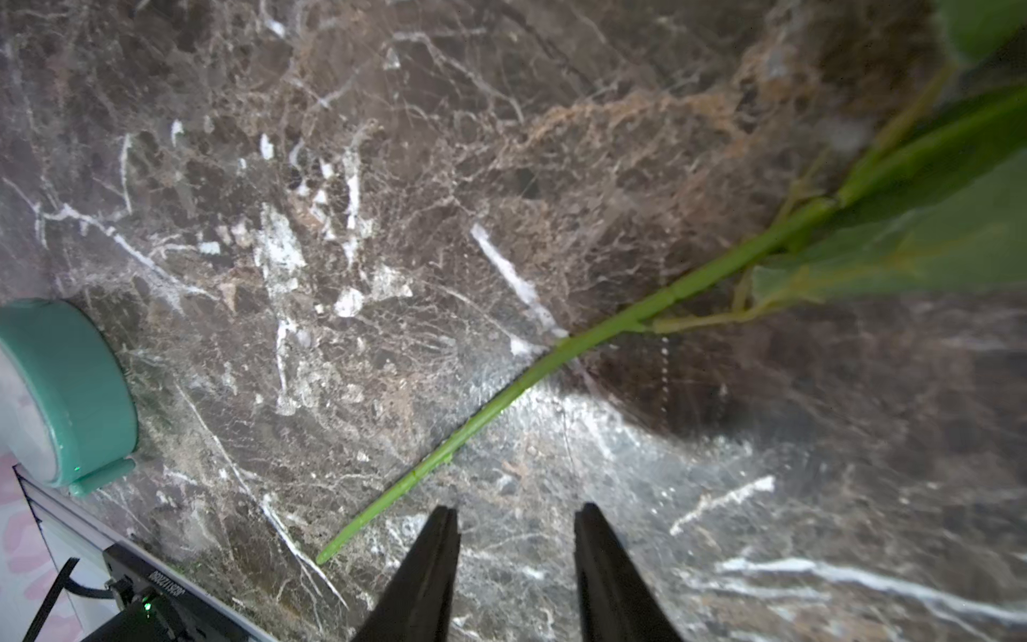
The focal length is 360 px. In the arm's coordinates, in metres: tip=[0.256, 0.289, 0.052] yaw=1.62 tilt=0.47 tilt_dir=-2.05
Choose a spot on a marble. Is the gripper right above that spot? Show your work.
Marble: at (333, 201)
Where the gripper would land: (557, 445)
Gap right in the image ≈ -0.094 m
Gap up in the image ≈ 0.082 m
Image right, in the arm's axes = (cos(yaw), sin(yaw)) = (cos(1.62), sin(1.62)) = (-0.049, 0.999)
Image up, in the arm's axes = (-sin(yaw), cos(yaw)) = (-0.999, -0.049)
Move = gap right × image right + gap up × image up = -0.094 × (-0.049, 0.999) + 0.082 × (-0.999, -0.049) = (-0.077, -0.098) m
New position = tip + move = (0.256, 0.289) + (-0.077, -0.098) = (0.179, 0.191) m
Length of the move = √((-0.077)² + (-0.098)²) = 0.125 m
Lined up (within 0.02 m)? 0.125 ≥ 0.02, so no
